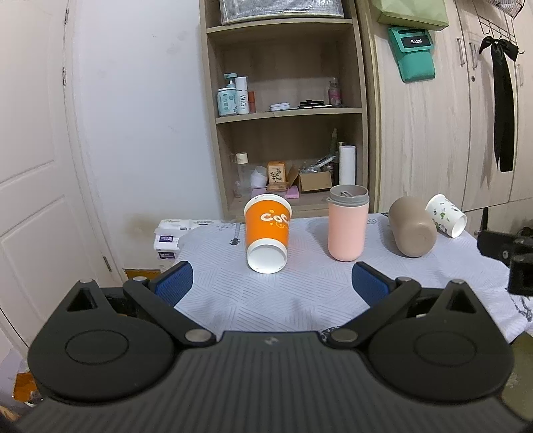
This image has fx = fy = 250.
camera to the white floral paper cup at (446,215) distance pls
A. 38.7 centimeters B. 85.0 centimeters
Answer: A.
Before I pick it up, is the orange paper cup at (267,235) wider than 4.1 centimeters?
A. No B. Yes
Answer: B.
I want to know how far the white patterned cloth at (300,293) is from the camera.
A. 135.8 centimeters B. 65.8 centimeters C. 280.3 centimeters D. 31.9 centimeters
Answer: D.
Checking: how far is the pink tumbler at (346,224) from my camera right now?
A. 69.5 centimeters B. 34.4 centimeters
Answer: B.
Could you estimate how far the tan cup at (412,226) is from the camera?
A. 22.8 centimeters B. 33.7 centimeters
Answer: B.
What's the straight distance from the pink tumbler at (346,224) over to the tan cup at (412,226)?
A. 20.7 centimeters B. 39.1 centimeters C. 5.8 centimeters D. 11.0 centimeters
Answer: D.
